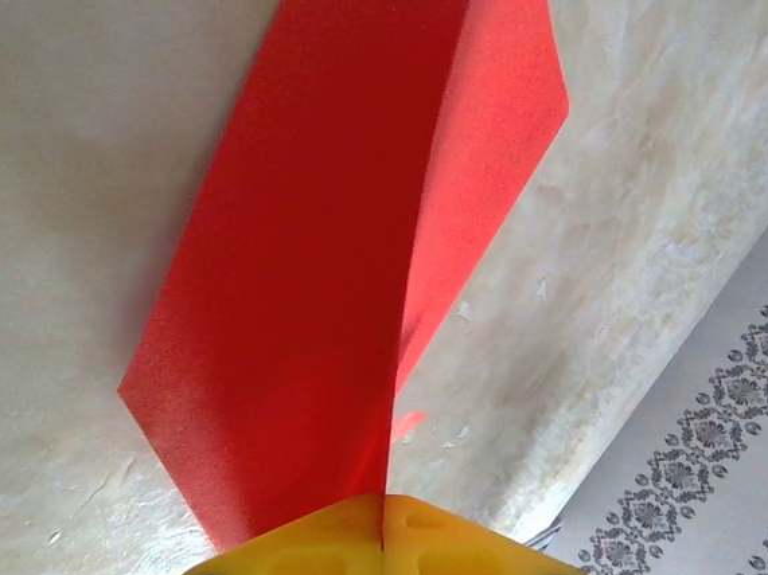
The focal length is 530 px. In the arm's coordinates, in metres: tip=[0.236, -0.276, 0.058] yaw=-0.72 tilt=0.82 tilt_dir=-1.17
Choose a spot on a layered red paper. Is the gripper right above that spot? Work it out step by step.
Layered red paper: pixel (393, 124)
Going straight down, the gripper lands at: (252, 391)
Offset right in the picture ≈ 0.041 m
Offset up in the picture ≈ 0.045 m
Picture right, in the arm's axes = (cos(yaw), sin(yaw)) = (cos(-0.72), sin(-0.72)) = (0.752, -0.659)
Picture up, in the arm's axes = (-sin(yaw), cos(yaw)) = (0.659, 0.752)
Move = offset right * picture right + offset up * picture up = 0.041 * (0.752, -0.659) + 0.045 * (0.659, 0.752) = (0.060, 0.007) m
Goal = tip + move = (0.236, -0.276) + (0.060, 0.007) = (0.296, -0.269) m
Length of the move = sqrt(0.060^2 + 0.007^2) = 0.060 m
Lined up (within 0.02 m)? 0.060 >= 0.02, so no
